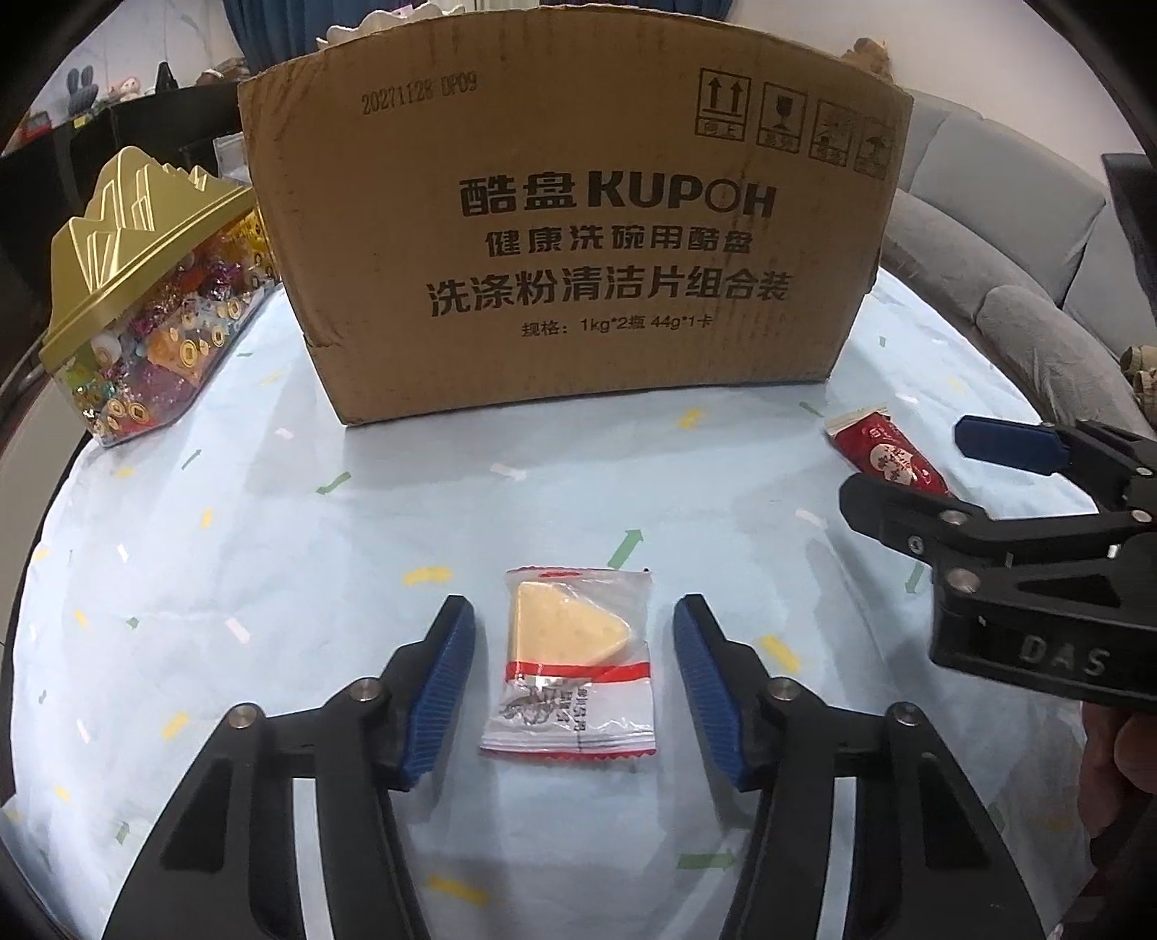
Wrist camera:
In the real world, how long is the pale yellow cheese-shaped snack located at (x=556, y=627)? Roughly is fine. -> 3 cm.
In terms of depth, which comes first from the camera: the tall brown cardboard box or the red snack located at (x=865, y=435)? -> The tall brown cardboard box.
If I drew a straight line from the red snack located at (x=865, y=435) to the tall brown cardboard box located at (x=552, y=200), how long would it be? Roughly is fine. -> 15 cm.
